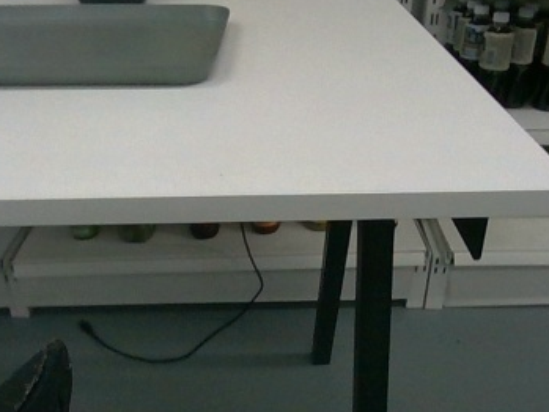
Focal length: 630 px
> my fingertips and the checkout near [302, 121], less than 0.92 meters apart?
yes
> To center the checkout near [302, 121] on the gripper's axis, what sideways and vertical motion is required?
right: 0.011 meters; down: 0.127 meters
